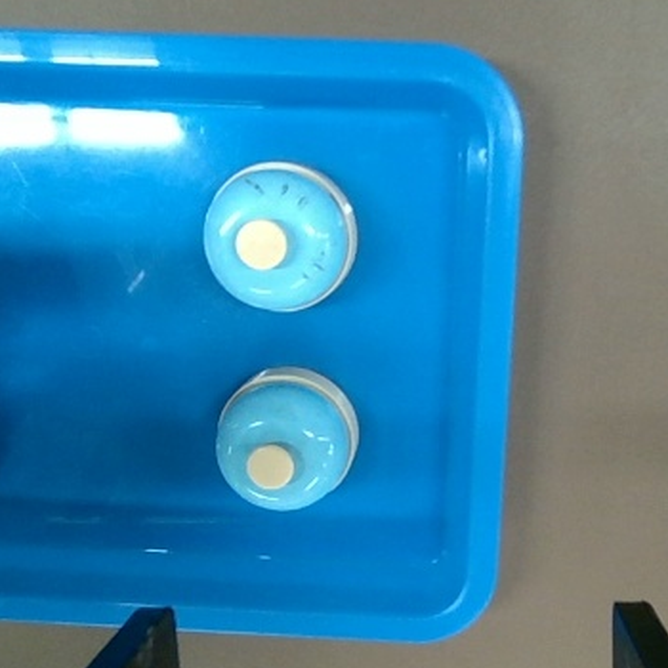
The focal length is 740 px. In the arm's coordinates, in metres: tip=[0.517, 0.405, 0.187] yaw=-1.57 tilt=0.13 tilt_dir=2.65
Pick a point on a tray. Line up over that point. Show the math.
Tray: pixel (75, 384)
Spot straight below the gripper: (440, 386)
Gap right in the picture: about -0.174 m
Gap up in the picture: about 0.001 m
Picture right, in the arm's axes = (cos(yaw), sin(yaw)) = (cos(-1.57), sin(-1.57)) = (0.001, -1.000)
Picture up, in the arm's axes = (-sin(yaw), cos(yaw)) = (1.000, 0.001)
Move = gap right * picture right + gap up * picture up = -0.174 * (0.001, -1.000) + 0.001 * (1.000, 0.001) = (0.001, 0.174) m
Target = tip + move = (0.517, 0.405) + (0.001, 0.174) = (0.518, 0.579) m
Distance to move = sqrt(0.001^2 + 0.174^2) = 0.174 m
Lined up already (within 0.02 m)? 0.174 >= 0.02, so no
